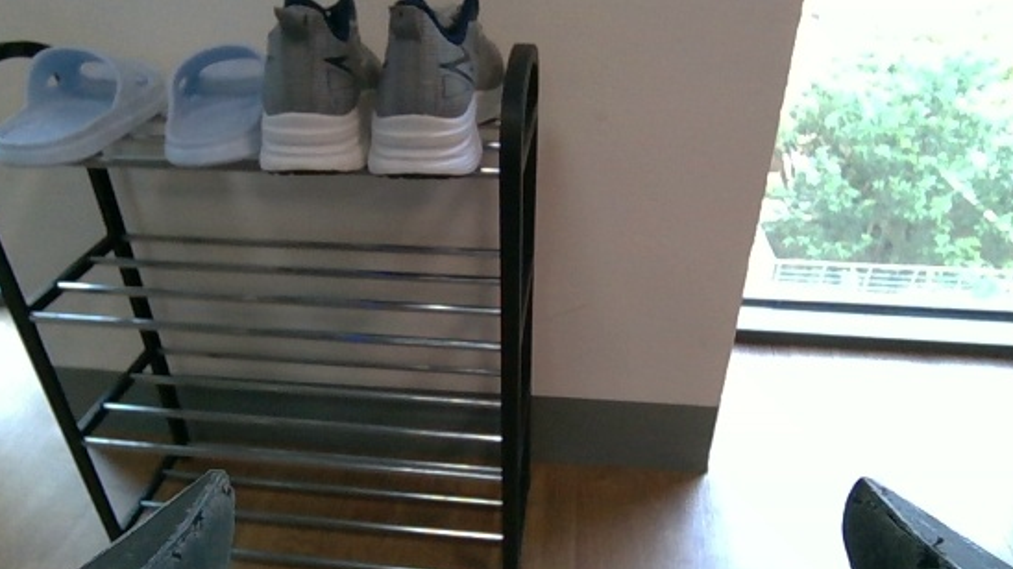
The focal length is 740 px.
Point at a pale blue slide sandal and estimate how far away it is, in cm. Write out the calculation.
Pixel: (213, 115)
Opposite edges: (211, 163), (217, 47)
Size in pixels = √((217 - 211)² + (163 - 47)²) = 116 px
Actual size ≈ 9.8 cm
Distance = focal length × actual size / size in pixels = 740 × 9.8 / 116 = 62.5 cm
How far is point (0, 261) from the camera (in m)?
0.707
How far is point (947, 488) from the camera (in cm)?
98.9
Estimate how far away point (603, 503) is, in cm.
97.9
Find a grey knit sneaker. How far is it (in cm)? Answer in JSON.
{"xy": [444, 69], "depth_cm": 53.6}
